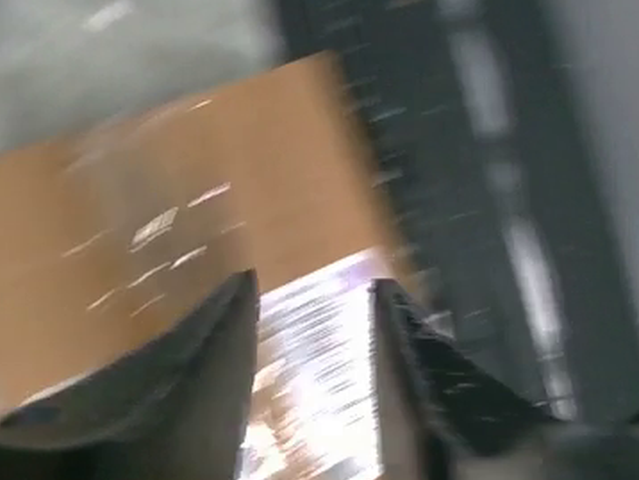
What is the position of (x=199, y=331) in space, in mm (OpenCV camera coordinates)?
(-19, 14, 111)

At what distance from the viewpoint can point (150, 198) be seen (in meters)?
0.24

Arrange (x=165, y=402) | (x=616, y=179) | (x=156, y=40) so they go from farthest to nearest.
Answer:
(x=616, y=179)
(x=156, y=40)
(x=165, y=402)

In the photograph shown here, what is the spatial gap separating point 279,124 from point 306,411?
0.332 ft

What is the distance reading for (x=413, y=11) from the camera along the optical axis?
0.35 m

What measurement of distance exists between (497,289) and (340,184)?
14.0 centimetres

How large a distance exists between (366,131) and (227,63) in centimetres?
7.6

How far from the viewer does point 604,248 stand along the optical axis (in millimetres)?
360

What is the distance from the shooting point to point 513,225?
0.35 meters

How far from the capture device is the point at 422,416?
79mm

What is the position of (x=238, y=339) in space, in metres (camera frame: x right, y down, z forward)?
(-0.014, 0.018, 0.126)

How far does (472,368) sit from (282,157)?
16.3cm

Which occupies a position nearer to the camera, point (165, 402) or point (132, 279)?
point (165, 402)

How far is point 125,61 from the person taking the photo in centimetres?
33.4

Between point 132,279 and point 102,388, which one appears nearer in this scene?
point 102,388

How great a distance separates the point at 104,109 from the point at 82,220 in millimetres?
110

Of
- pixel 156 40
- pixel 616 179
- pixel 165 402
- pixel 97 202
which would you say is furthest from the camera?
pixel 616 179

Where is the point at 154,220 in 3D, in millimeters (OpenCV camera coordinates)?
(-56, -7, 241)

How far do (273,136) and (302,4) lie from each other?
5.06 inches

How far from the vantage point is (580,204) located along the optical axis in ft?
1.18

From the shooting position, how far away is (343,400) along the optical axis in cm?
24.8

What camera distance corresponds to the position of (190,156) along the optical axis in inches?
9.58

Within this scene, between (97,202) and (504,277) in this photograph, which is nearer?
(97,202)
